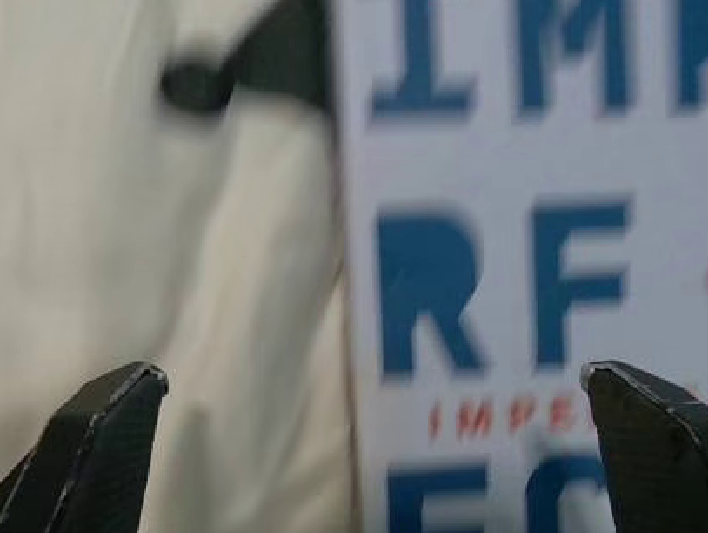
At what distance from the camera does the point at (9,486) appear?
A: 4.0 cm
B: 7.2 cm
=> B
how far away is the point at (366,237) from the camera in this shot
A: 16.3 cm
B: 8.9 cm
=> A
Range to the point at (40,140)?
A: 7.1 cm
B: 30.2 cm
C: 14.6 cm
=> C
what is distance of the point at (296,389) to the camera
A: 15.7 cm
B: 6.3 cm
C: 10.0 cm
=> A
Can you measure the point at (9,486) to the point at (296,389)?
A: 14.3 cm
B: 8.8 cm
=> B
The point at (110,215) is it farther from camera than the point at (493,180)?
A: Yes
B: No
=> B
How far is the point at (395,194) from me, looking through this camera?
A: 16.6 cm
B: 10.2 cm
=> A
